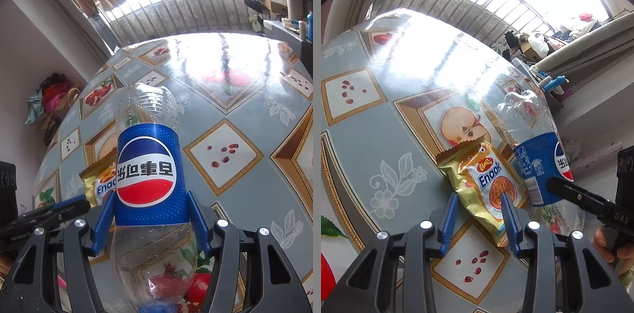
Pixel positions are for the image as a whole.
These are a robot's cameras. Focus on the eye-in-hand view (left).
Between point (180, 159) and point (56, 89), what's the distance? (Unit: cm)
123 cm
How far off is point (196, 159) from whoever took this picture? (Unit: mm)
145 mm
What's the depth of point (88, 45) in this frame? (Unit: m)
0.88 m
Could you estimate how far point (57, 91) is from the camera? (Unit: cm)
90 cm
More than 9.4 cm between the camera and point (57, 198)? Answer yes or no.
yes
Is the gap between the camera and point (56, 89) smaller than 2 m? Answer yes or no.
yes
